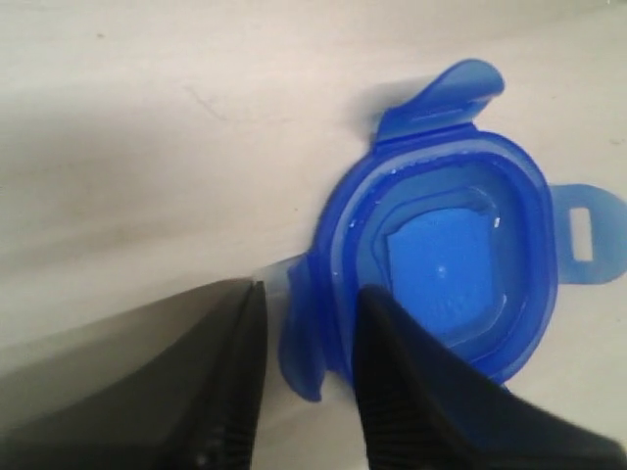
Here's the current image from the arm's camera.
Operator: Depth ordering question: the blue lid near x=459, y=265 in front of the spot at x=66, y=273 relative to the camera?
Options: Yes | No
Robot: No
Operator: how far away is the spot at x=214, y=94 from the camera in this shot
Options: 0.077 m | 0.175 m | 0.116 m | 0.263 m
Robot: 0.116 m
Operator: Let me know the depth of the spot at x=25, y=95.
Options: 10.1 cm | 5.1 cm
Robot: 10.1 cm
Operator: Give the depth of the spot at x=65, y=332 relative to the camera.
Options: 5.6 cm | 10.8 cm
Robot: 10.8 cm
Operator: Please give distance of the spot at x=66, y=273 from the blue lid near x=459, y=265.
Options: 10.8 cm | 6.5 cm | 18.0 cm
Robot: 10.8 cm
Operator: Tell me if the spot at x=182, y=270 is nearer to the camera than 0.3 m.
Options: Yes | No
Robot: Yes
